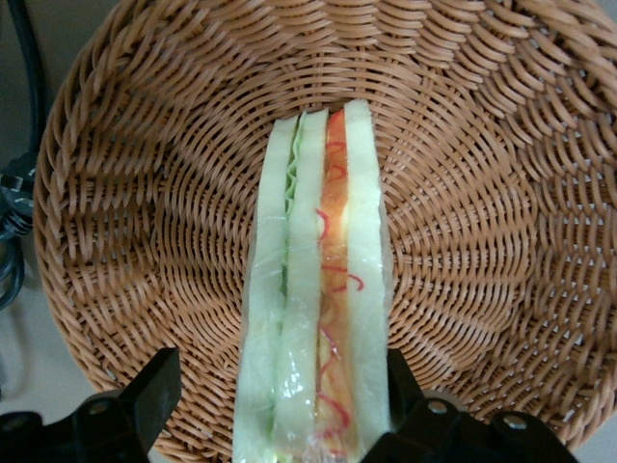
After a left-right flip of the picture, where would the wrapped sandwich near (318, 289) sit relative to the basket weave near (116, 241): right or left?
Left

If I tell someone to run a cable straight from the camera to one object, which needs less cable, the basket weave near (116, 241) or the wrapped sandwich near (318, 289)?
The wrapped sandwich

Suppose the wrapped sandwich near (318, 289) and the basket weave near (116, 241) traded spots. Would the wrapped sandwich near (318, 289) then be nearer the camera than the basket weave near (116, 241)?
No

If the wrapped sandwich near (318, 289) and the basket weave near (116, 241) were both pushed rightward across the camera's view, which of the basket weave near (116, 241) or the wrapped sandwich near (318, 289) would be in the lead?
The wrapped sandwich

